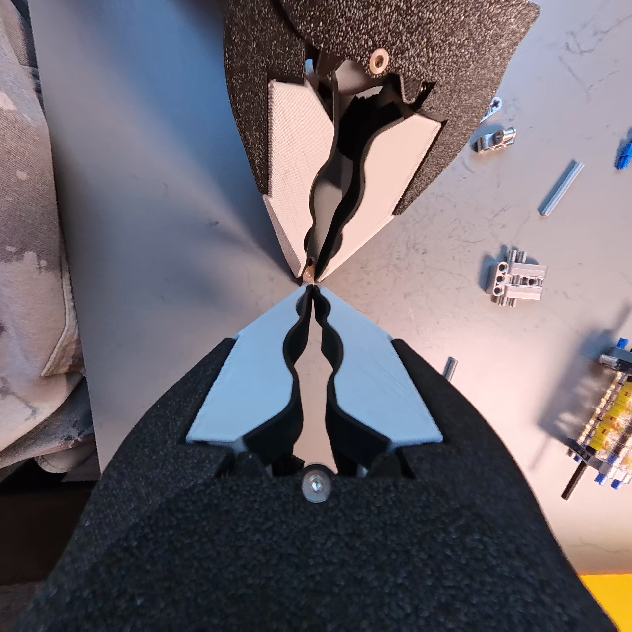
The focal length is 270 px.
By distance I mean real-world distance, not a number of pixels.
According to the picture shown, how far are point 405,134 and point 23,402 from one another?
274mm

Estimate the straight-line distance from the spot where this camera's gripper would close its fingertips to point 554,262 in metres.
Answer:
0.180

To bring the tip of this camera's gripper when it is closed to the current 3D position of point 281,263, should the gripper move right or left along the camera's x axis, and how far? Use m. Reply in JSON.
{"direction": "left", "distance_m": 0.023}

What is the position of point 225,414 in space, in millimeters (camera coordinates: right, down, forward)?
(-24, 26, 70)

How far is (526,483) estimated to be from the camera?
5.6 centimetres

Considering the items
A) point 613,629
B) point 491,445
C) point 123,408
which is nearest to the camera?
point 613,629

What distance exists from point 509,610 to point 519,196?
0.222 m

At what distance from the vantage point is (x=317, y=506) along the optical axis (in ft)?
0.171

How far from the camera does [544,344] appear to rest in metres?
0.205

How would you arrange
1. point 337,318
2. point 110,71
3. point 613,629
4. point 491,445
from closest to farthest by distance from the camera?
point 613,629, point 491,445, point 337,318, point 110,71

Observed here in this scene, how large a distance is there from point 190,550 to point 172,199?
0.179 m

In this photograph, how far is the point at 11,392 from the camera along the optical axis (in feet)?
0.559

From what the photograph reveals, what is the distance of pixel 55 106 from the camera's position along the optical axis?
0.495 ft

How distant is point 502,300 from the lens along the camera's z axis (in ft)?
0.624

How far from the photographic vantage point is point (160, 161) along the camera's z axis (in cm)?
16.1

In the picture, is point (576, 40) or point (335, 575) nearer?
point (335, 575)

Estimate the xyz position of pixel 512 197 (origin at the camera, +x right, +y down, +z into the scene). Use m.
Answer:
(0.135, -0.082, 0.183)

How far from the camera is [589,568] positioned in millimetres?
248

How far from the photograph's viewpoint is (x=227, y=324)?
18.2 centimetres

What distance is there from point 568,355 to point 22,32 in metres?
0.417

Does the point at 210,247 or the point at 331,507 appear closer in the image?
the point at 331,507

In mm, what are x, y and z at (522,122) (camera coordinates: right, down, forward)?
(136, -127, 174)

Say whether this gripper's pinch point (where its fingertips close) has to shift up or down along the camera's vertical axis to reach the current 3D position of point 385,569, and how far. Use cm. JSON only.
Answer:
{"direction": "down", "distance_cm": 5.4}

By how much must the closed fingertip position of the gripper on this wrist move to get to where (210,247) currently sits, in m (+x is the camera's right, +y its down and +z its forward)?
(-0.069, -0.030, 0.020)

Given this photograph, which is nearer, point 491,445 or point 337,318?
point 491,445

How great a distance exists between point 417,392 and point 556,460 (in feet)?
0.819

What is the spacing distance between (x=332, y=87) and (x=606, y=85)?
211 millimetres
